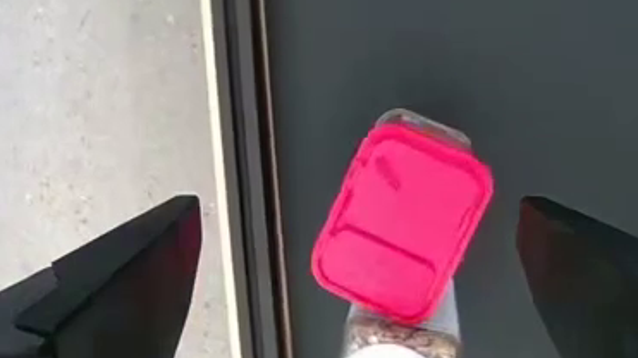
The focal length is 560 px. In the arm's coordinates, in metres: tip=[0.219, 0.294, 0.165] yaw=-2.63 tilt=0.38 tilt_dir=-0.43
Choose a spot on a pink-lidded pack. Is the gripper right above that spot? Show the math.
Pink-lidded pack: pixel (418, 188)
Where the gripper would land: (403, 167)
Error right in the image ≈ 0.005 m
Error up in the image ≈ -0.007 m
Image right, in the arm's axes = (cos(yaw), sin(yaw)) = (cos(-2.63), sin(-2.63)) = (-0.872, -0.490)
Image up, in the arm's axes = (-sin(yaw), cos(yaw)) = (0.490, -0.872)
Move = error right * image right + error up * image up = 0.005 * (-0.872, -0.490) + (-0.007) * (0.490, -0.872) = (-0.008, 0.004) m
Target = tip + move = (0.219, 0.294) + (-0.008, 0.004) = (0.211, 0.298) m
Length of the move = sqrt((-0.008)^2 + 0.004^2) = 0.009 m
Lined up (within 0.02 m)? 0.009 < 0.02, so yes
